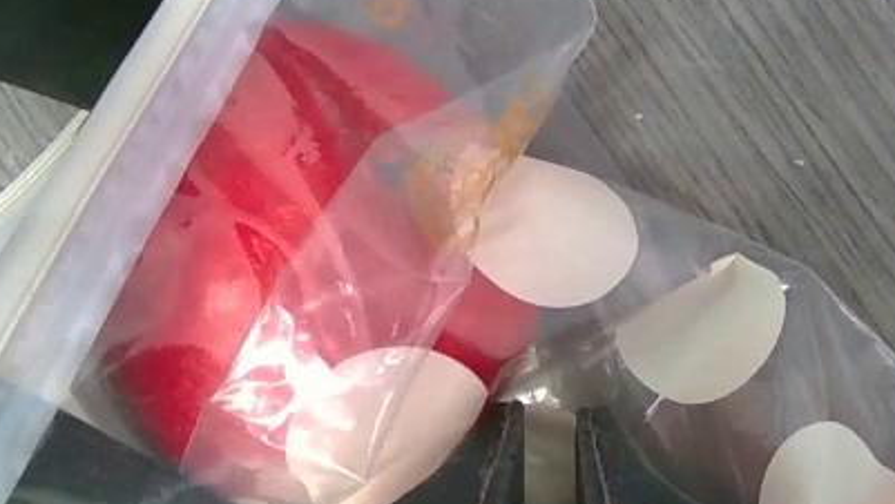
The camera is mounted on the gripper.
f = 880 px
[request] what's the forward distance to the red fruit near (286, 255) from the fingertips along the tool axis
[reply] 18 millimetres.
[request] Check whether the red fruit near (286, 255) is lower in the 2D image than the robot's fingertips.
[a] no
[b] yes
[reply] a
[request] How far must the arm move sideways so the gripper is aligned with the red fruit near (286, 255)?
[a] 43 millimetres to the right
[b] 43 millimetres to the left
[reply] b
